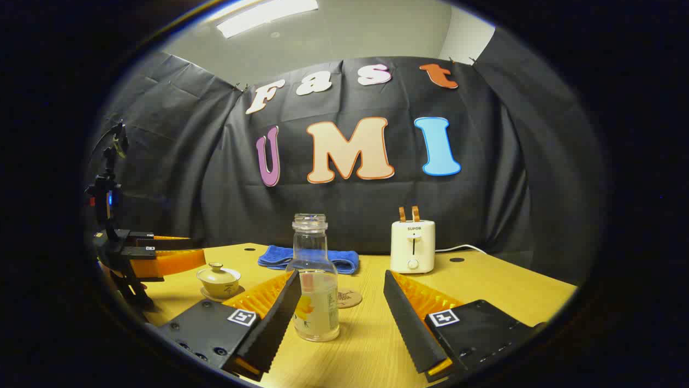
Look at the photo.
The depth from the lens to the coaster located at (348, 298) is 29 cm.
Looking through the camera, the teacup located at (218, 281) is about 21 cm away.
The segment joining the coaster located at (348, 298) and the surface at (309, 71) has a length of 127 cm.
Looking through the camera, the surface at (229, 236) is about 91 cm away.
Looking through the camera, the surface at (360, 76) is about 75 cm away.
